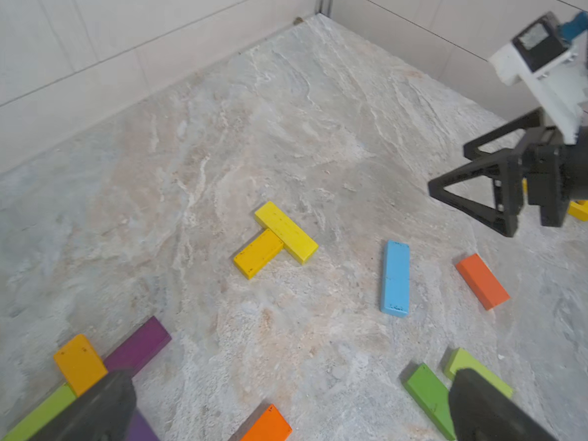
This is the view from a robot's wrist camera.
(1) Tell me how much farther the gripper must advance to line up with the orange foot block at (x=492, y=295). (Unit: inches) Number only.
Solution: 9
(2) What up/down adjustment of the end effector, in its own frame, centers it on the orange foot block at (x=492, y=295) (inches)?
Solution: 7 down
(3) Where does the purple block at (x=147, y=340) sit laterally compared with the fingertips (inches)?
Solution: 6 left
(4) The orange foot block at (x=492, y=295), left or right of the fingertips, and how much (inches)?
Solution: 9 right
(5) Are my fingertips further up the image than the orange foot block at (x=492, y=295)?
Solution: no
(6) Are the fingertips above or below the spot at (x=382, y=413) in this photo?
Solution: above
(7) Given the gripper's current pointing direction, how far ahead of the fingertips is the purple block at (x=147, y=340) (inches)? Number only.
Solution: 7
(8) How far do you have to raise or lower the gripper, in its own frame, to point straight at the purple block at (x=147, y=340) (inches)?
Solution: 7 down
